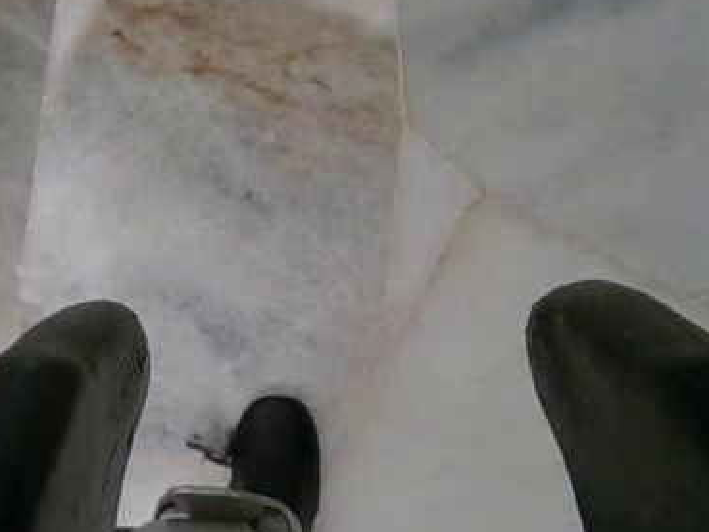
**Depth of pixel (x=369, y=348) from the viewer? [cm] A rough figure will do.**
around 64 cm

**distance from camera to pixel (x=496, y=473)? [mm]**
around 627 mm

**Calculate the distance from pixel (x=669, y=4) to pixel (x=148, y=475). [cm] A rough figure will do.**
around 57 cm

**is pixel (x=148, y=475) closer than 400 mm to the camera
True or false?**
false

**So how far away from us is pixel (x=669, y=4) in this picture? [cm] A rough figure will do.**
around 68 cm

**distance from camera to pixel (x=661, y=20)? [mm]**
around 674 mm

